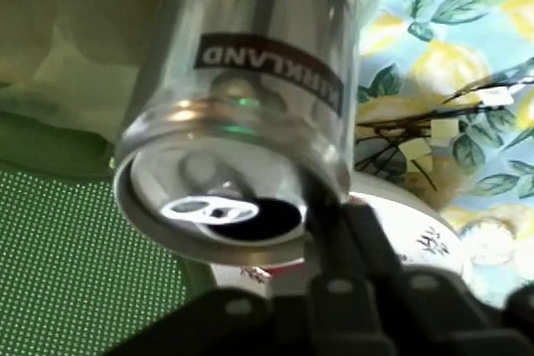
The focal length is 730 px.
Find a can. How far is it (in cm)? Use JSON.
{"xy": [259, 2], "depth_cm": 17.0}
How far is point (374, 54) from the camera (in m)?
0.646
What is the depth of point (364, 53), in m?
0.646
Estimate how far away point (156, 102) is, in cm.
16.2
